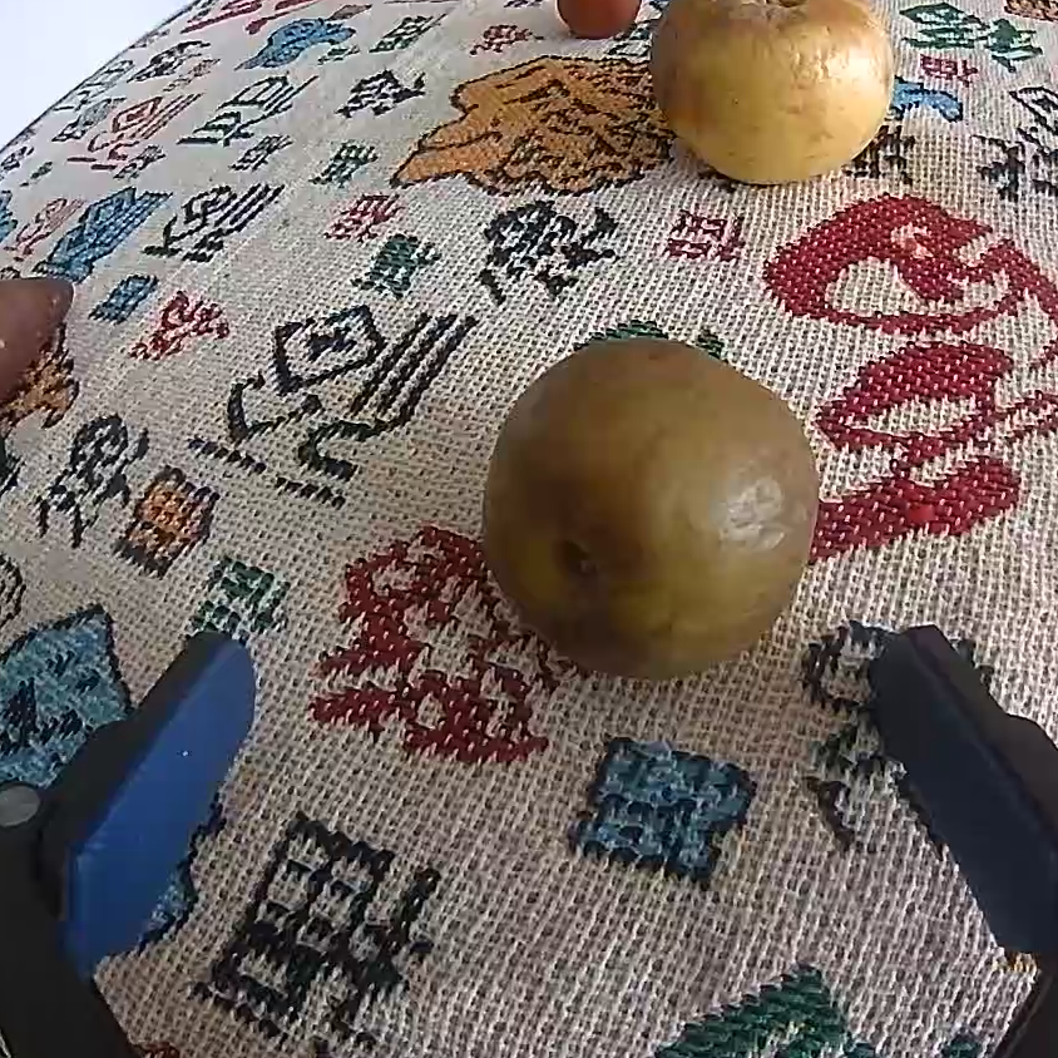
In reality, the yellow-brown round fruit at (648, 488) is 5 centimeters wide.
